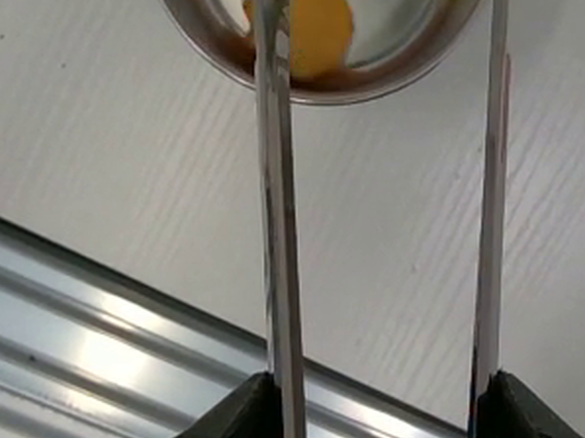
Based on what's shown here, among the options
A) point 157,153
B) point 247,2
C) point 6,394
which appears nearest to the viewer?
point 247,2

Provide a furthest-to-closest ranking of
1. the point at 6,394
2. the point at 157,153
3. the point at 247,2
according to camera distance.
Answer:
the point at 6,394
the point at 157,153
the point at 247,2

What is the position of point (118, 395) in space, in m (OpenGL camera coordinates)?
(-0.078, -0.081, -0.357)

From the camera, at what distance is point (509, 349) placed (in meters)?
0.341

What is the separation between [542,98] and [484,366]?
12.3cm

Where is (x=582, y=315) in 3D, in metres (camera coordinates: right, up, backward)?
(0.132, -0.044, -0.336)

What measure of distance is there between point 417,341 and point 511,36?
0.139m

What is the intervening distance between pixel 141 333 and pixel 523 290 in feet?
0.565

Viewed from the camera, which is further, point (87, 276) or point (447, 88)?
point (87, 276)

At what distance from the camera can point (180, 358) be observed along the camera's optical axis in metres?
0.352

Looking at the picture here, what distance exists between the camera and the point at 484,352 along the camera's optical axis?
0.340m

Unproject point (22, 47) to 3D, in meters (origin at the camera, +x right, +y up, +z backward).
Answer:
(-0.106, 0.068, -0.328)

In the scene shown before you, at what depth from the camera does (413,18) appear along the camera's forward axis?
30.8cm

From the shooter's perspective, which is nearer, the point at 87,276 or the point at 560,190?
the point at 560,190

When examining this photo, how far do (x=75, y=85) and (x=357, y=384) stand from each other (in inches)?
6.96

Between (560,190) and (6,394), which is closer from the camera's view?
(560,190)

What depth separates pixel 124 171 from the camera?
0.336 meters

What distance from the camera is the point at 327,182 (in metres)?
0.332

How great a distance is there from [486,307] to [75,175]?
0.609ft

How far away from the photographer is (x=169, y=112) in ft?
1.082

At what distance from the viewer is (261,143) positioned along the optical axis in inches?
12.92

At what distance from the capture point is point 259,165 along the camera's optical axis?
13.05 inches
